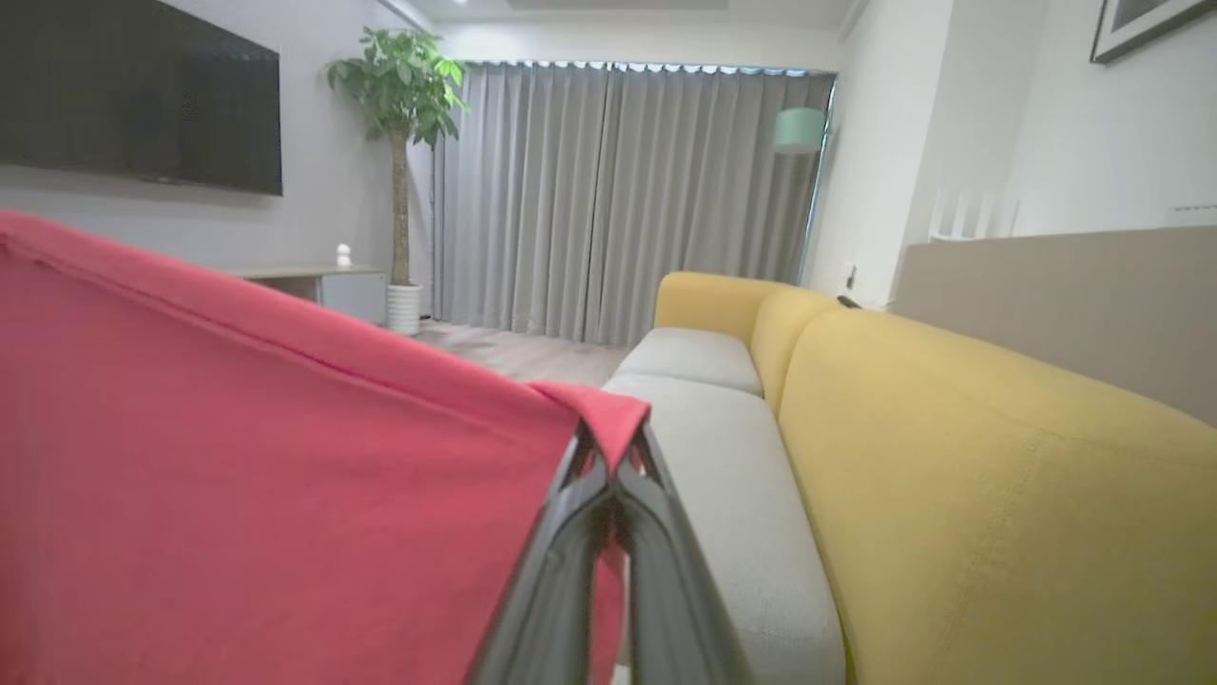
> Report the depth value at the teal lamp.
8.8 feet
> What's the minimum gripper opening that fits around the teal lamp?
0.9 feet
